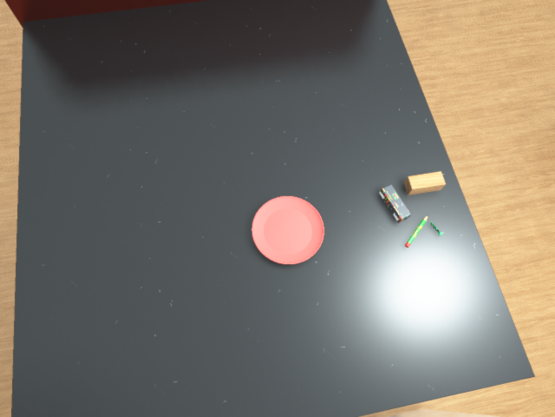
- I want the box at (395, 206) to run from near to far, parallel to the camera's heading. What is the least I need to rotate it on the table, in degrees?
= 31
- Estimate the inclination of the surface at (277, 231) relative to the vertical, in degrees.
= 90
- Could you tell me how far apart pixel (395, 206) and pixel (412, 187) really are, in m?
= 0.066
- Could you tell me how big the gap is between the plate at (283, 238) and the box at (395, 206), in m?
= 0.166
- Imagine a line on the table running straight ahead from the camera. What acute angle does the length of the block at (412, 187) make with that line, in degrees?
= 75
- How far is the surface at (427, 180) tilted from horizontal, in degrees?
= 0
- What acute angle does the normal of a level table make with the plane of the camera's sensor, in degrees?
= 67
